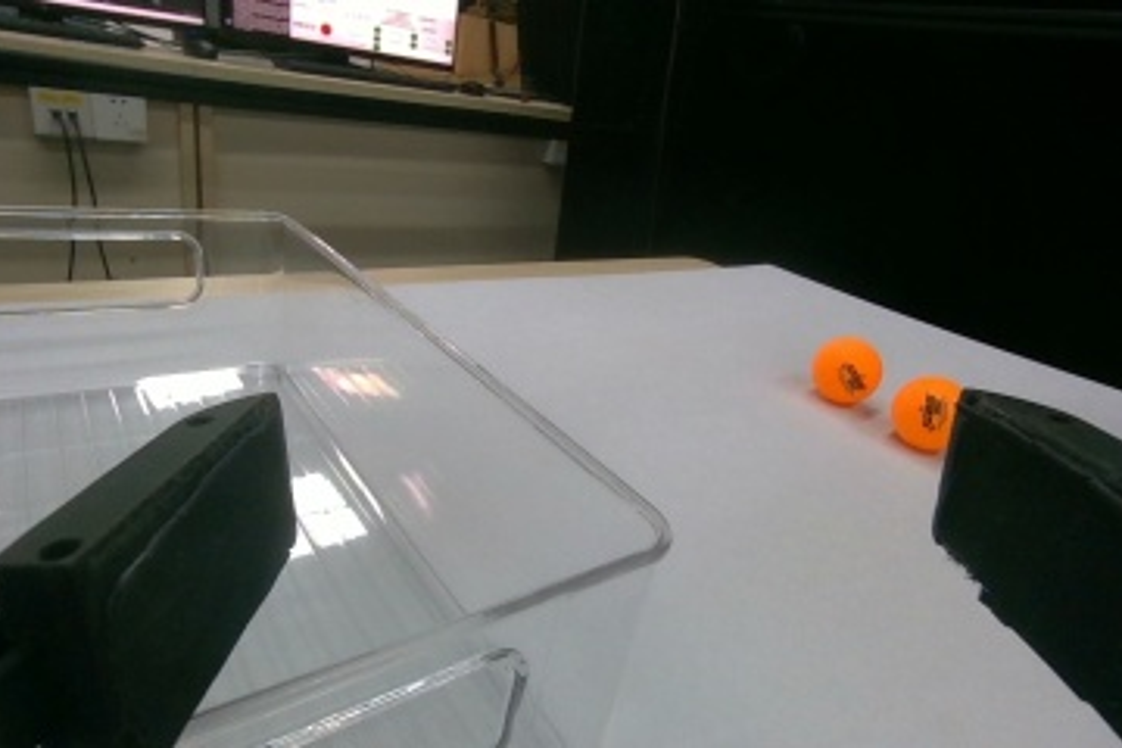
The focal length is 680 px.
Query: What's the grasp width for the orange ball seen at (846, 366) (cm)?
Result: 3.6 cm.
Query: Along the viewing direction, how far away is the orange ball seen at (846, 366) (cm)?
Result: 39.2 cm.
